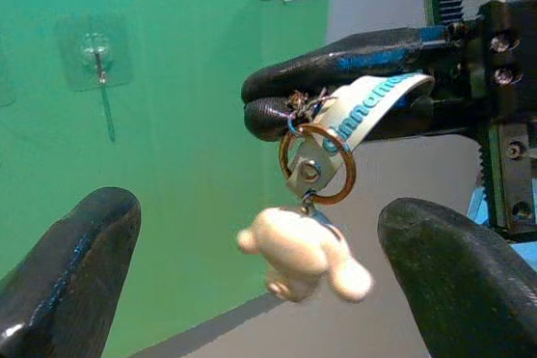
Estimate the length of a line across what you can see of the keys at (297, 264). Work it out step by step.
Physical span ≈ 3.4 cm
Edge pixels: (268, 286), (342, 233)
Apparent span = √((342 - 268)² + (286 - 233)²) = 91 px
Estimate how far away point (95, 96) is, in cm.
33.2
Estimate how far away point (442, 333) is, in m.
0.078
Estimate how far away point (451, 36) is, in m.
0.128
